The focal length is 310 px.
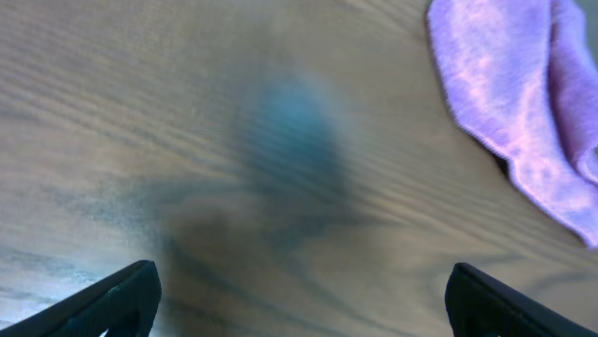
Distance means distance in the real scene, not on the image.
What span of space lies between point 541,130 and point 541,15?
14.4cm

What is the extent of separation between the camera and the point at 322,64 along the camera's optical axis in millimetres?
254

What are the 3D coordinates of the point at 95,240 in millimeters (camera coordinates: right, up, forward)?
(-111, -39, 171)

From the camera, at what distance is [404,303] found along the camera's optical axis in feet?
0.713

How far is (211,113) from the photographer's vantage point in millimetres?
212

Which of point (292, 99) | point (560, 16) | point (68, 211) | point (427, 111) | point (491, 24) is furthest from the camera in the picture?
point (560, 16)

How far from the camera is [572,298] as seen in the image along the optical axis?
268 mm

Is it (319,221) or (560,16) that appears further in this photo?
(560,16)

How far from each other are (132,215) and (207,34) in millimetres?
138

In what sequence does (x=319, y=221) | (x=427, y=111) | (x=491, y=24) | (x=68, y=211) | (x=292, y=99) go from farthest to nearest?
(x=491, y=24) > (x=427, y=111) > (x=292, y=99) > (x=319, y=221) > (x=68, y=211)

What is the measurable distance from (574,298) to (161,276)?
33.5 centimetres

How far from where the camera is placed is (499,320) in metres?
0.071

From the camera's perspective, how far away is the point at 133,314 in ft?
0.273

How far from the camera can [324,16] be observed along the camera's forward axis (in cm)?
27.0

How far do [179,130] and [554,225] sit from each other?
334 millimetres

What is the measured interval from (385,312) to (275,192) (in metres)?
0.111

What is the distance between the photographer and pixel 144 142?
0.193 m

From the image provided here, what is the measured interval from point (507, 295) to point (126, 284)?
0.303 ft

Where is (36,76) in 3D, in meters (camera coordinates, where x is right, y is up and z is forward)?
(-0.156, 0.055, 0.184)

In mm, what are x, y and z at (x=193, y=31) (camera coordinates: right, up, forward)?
(-77, 100, 225)

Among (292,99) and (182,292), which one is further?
(292,99)

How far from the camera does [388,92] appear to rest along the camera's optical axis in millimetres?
268

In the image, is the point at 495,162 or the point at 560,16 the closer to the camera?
the point at 495,162
